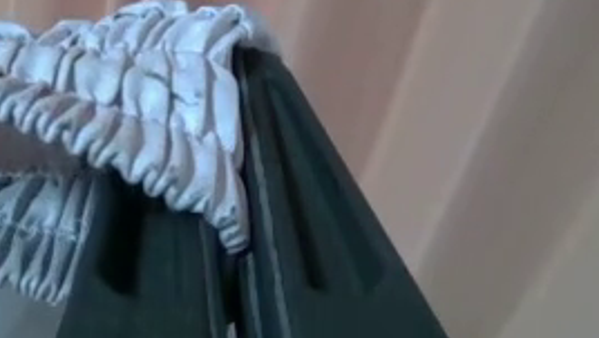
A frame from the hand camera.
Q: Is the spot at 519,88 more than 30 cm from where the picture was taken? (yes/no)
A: yes
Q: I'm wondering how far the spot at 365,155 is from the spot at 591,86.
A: About 21.6 cm, straight-line.
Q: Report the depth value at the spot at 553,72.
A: About 66.1 cm from the camera.
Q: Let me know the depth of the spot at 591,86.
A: About 65.4 cm from the camera.
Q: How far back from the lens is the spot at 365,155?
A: 77.0 cm or so.
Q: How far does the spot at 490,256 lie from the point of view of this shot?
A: Its depth is about 78.2 cm.
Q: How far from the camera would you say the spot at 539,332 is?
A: The spot at 539,332 sits about 80.3 cm away.
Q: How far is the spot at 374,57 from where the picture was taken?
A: I'd say 69.9 cm.
